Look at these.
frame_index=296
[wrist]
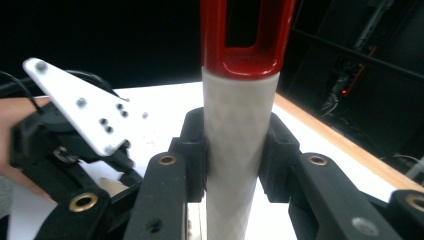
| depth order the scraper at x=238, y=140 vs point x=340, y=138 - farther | Point x=340, y=138. |
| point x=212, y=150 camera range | 0.08 m. |
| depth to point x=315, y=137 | 0.45 m. |
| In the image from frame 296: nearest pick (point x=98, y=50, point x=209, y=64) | Point x=209, y=64. |
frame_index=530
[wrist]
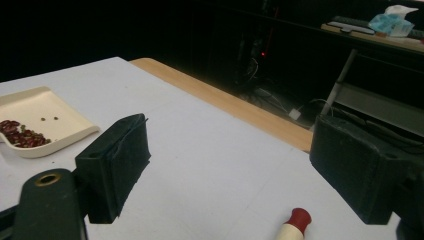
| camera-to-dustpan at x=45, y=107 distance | 0.38 m. |
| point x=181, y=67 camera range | 1.56 m. |
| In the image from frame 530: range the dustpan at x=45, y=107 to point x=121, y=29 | 1.03 m. |
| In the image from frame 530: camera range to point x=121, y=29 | 1.24 m. |
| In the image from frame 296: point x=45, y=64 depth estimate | 0.12 m. |
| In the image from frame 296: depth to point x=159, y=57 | 1.16 m. |
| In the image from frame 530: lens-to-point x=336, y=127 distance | 0.08 m. |
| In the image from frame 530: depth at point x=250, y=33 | 1.79 m. |
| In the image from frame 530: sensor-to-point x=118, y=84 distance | 0.47 m. |
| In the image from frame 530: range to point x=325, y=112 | 1.51 m. |
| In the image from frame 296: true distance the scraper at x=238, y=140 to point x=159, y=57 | 1.17 m. |
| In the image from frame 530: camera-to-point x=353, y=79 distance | 1.40 m. |
